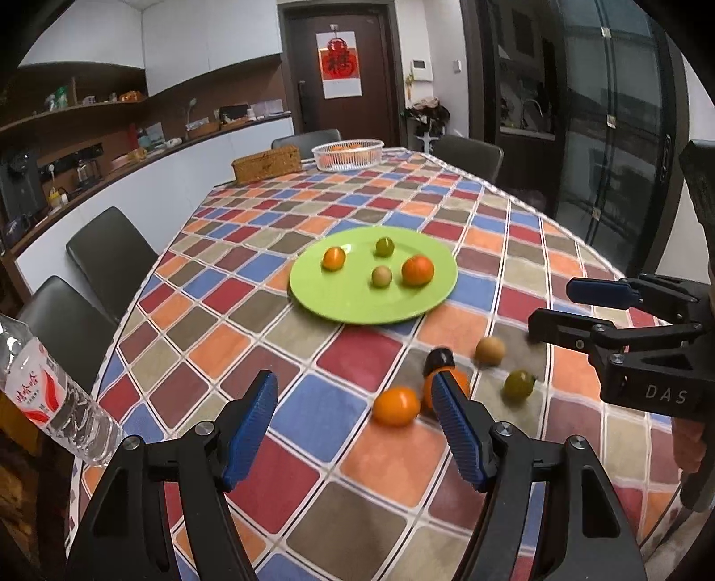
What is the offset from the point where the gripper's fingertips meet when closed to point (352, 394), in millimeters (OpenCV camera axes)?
(-1, 46, 106)

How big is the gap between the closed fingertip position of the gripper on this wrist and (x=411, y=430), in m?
0.11

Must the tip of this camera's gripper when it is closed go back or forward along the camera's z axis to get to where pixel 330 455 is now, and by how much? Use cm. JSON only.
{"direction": "forward", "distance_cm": 6.4}

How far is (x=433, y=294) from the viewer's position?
30.4 cm

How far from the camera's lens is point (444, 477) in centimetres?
17.0

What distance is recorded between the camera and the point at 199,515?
4.3cm

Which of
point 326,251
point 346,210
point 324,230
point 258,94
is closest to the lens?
point 326,251

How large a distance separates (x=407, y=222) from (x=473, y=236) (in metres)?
0.12

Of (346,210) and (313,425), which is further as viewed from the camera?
(346,210)

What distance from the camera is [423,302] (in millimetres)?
295

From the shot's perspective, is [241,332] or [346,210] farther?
[346,210]

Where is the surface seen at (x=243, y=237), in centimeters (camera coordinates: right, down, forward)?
(-22.5, -13.4, 51.6)

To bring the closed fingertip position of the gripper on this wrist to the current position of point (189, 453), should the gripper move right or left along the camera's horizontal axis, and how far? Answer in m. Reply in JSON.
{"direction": "left", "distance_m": 0.049}

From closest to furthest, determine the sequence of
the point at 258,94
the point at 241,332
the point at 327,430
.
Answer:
the point at 327,430
the point at 241,332
the point at 258,94

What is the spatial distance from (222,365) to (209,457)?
23.3cm

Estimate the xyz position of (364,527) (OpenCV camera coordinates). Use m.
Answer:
(0.007, 0.158, 0.148)

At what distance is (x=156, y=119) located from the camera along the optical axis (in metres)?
1.39

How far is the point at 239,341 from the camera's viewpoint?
300 millimetres

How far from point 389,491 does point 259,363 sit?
180 mm

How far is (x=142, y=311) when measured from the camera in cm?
37.1

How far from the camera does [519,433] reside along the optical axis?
0.225ft

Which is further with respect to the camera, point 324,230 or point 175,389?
point 324,230

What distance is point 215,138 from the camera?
1500mm

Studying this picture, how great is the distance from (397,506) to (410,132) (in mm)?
2532

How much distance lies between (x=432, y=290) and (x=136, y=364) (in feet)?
1.32

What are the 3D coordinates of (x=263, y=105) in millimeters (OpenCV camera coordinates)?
(-692, -1515, 1612)

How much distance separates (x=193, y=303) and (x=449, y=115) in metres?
2.29
